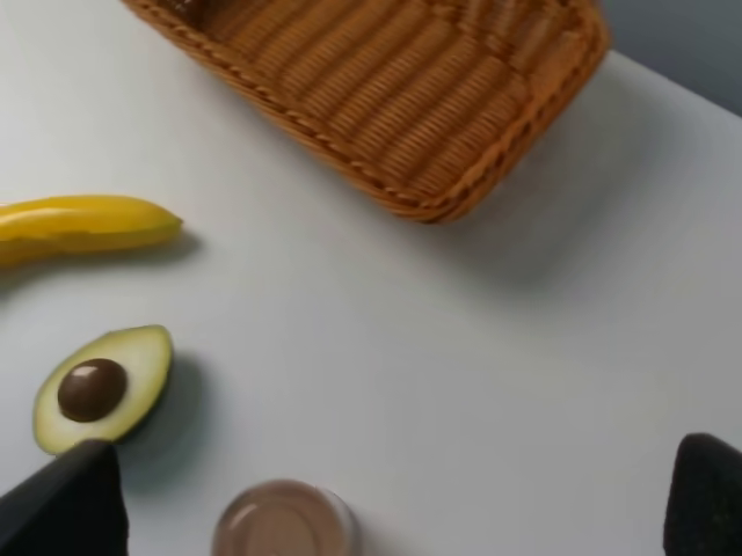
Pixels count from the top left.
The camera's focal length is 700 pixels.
The avocado at (99, 394) is positioned to the gripper's left.
In the gripper's forward direction, the gap from the tips to the avocado at (99, 394) measures 23.5 cm.
